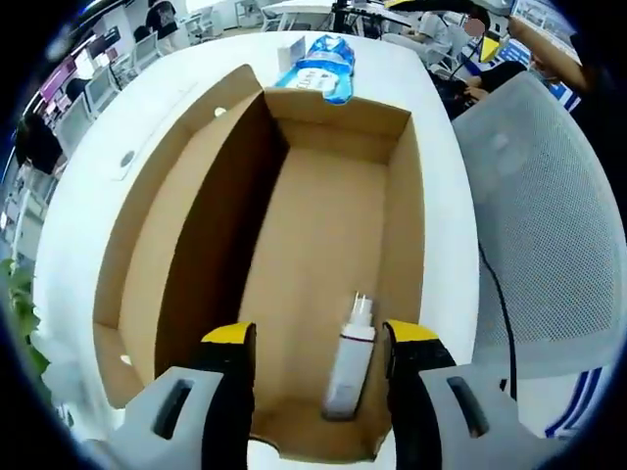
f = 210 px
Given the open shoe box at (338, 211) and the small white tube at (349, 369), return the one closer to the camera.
the small white tube

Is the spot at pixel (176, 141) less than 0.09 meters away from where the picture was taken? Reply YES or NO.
NO

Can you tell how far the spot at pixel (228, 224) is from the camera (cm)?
17 centimeters

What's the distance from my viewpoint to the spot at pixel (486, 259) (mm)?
220 millimeters

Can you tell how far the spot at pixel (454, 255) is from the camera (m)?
0.21 meters

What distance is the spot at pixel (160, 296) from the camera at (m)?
0.10 meters

